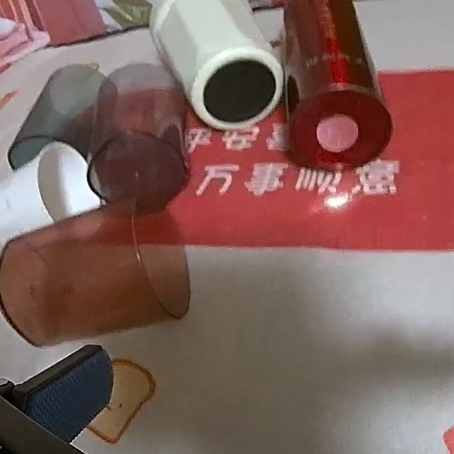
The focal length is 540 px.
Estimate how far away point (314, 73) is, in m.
0.310
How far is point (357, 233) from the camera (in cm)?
29.0
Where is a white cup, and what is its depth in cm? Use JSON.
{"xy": [213, 58], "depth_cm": 33.7}
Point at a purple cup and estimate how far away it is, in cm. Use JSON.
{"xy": [141, 144], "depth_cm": 31.1}
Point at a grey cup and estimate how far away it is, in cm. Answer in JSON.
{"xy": [55, 116], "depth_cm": 35.8}
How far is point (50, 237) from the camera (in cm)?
25.1
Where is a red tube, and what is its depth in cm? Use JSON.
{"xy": [332, 80], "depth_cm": 29.8}
